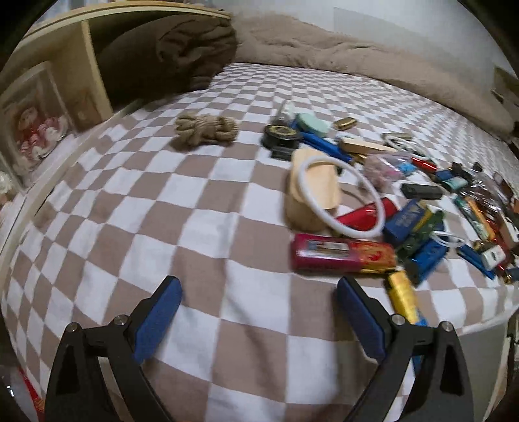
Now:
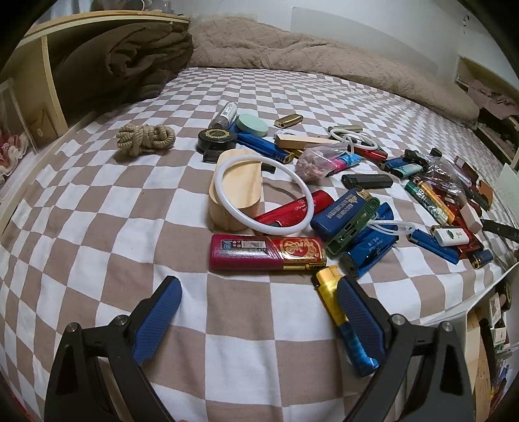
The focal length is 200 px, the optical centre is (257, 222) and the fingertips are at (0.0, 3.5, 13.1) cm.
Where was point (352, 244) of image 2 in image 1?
[417, 253]
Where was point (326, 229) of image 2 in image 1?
[396, 236]
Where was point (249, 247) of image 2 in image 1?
[333, 249]
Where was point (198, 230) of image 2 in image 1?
[276, 227]
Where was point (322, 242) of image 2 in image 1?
[393, 249]
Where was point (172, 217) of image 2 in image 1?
[247, 212]
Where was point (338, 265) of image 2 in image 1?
[404, 271]
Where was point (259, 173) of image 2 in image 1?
[334, 175]
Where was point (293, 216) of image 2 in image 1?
[367, 220]
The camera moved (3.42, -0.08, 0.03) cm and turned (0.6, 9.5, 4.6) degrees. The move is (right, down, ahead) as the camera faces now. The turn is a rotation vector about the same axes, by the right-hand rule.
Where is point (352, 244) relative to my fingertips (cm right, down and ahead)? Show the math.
Match in image 1: (417, 253)
Lens distortion: too large to triangulate
Depth by eye ~ 14.1 cm
Right of the camera ~ 7.4 cm
Down from the camera ~ 1.7 cm
Offset = (right, down, depth) - fingertips = (7.4, 1.7, 14.1) - (0.0, 3.5, 13.1) = (7.4, -1.8, 1.0) cm
If I closed now, would that point be between the fingertips? no
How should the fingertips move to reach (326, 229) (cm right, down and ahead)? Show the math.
Match in image 1: (396, 236)
Lens distortion: too large to triangulate
Depth by eye ~ 14.2 cm
Right of the camera ~ 5.1 cm
Down from the camera ~ 0.5 cm
Offset = (right, down, depth) - fingertips = (5.1, 0.5, 14.2) - (0.0, 3.5, 13.1) = (5.1, -3.0, 1.1) cm
If I closed now, would that point be between the fingertips? no
